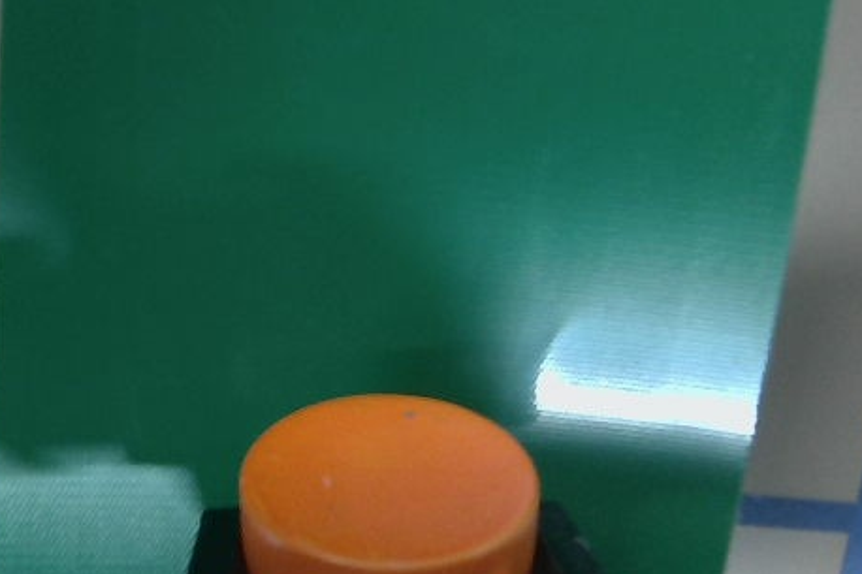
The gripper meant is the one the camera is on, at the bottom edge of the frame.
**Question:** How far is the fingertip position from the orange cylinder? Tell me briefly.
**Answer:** Close to 0.029 m.

